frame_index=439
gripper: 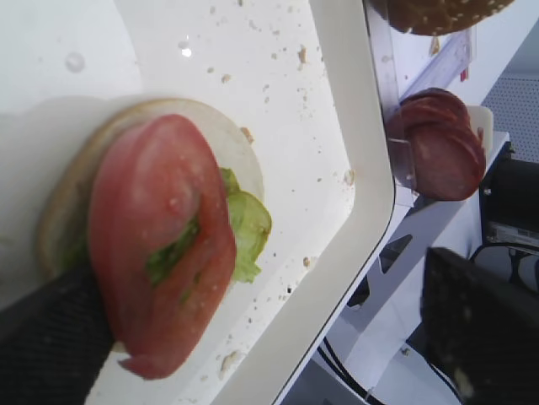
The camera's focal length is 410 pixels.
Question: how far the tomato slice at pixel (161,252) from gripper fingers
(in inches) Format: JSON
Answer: {"result_in": 1.3}

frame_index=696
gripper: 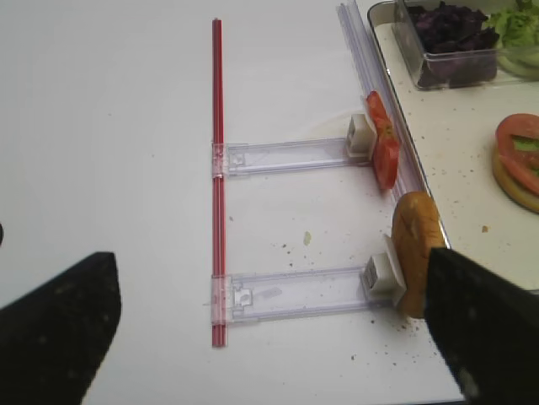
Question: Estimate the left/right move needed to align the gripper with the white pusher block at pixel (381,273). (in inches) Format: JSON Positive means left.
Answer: {"left_in": -3.1}

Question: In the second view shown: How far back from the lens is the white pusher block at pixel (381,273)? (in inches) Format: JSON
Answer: {"result_in": 11.6}

